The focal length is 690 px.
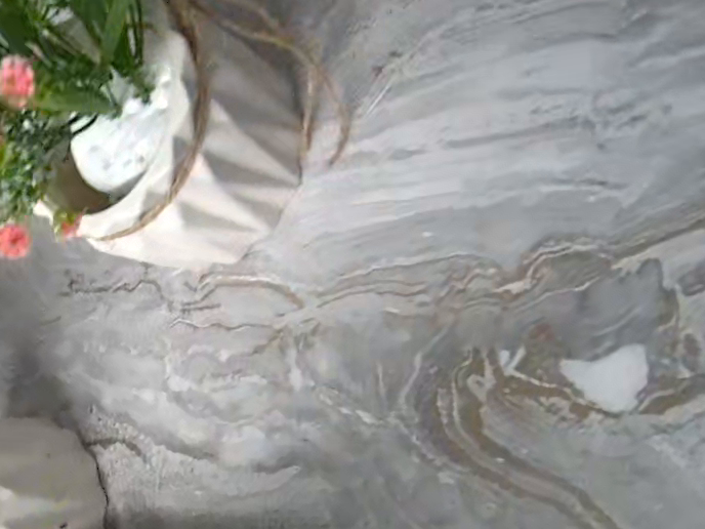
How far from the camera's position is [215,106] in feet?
0.781

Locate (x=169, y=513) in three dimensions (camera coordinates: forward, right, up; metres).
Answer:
(0.299, -0.081, -0.105)

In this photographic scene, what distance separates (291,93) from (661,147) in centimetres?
12.3

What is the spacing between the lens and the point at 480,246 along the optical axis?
0.871 ft

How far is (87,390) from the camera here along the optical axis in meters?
0.326

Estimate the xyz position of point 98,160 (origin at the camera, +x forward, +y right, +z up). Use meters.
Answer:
(0.242, -0.091, 0.037)

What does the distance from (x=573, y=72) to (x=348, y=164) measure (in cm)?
7.4

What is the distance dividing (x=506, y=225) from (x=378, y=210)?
0.044 metres

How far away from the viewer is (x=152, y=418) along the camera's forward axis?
0.308m

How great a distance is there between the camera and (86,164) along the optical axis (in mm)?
246

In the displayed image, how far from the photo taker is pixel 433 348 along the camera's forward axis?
0.266m

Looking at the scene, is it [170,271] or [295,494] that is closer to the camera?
[295,494]

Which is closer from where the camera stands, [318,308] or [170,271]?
[318,308]

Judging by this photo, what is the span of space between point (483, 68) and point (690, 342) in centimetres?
10.3

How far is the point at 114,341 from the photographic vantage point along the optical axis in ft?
1.057

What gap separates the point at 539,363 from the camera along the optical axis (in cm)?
25.3

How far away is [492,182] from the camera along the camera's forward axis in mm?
267

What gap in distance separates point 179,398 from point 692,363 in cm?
18.0

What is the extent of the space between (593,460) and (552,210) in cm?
7.4

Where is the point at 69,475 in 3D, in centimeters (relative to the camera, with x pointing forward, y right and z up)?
(29.7, -13.0, -9.2)
